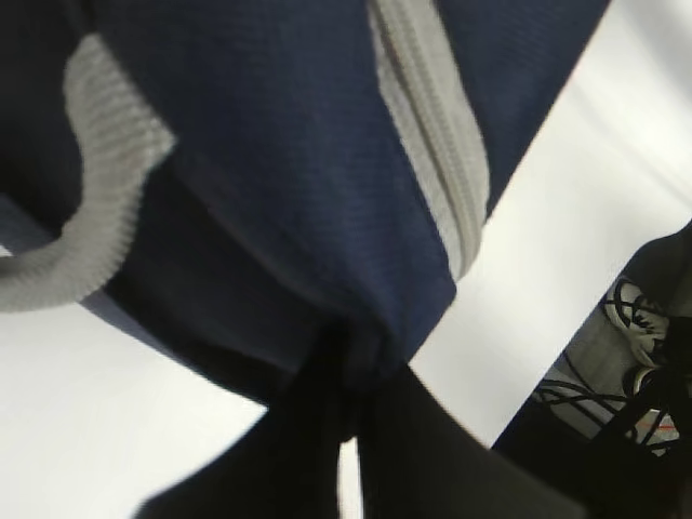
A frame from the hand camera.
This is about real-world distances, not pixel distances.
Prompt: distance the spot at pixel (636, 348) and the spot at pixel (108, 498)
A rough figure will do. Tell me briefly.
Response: ~1.86 metres

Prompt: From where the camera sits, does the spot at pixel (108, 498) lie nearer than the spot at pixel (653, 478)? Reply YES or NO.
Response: YES.

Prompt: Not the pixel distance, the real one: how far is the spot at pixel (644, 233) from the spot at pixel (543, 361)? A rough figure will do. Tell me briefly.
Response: ~0.14 metres

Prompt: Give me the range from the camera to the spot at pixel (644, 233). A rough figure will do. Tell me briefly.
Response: 0.44 metres, roughly.

